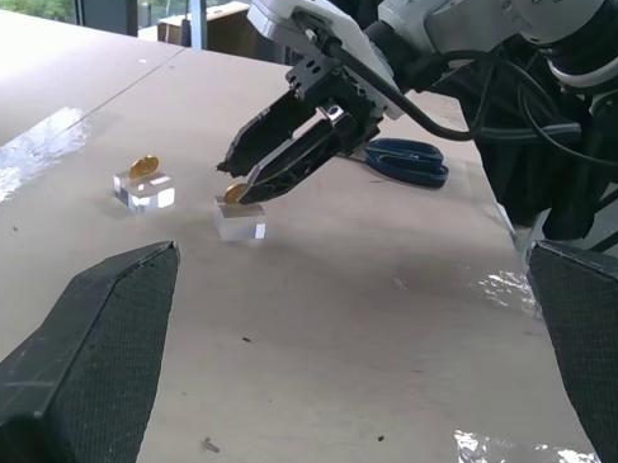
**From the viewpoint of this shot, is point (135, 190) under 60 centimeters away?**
yes

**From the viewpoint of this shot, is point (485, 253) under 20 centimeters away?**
no

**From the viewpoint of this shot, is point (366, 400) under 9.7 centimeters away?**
no

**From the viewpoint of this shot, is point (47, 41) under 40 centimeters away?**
no

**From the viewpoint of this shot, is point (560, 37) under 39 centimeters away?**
yes

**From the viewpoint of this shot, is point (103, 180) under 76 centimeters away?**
yes

